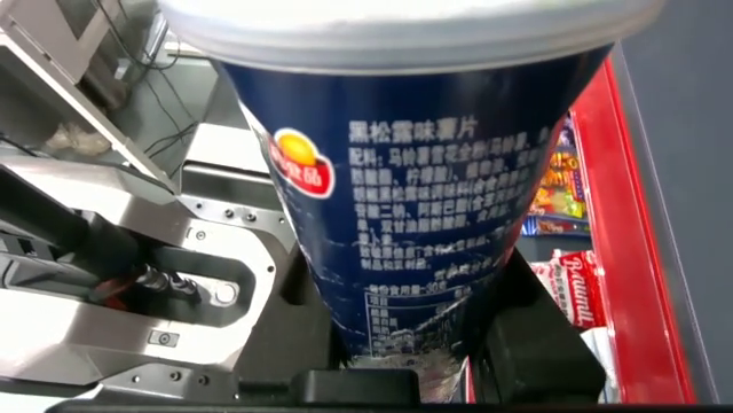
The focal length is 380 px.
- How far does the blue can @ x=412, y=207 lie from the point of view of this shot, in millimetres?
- approx. 55 mm
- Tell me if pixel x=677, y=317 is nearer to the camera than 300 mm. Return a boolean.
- true
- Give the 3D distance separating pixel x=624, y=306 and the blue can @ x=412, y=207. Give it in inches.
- approx. 10.0 in
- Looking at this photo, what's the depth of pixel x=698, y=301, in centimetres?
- approx. 21.9 cm
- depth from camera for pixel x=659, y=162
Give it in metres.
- approx. 0.259 m
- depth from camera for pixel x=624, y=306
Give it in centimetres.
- approx. 24.0 cm
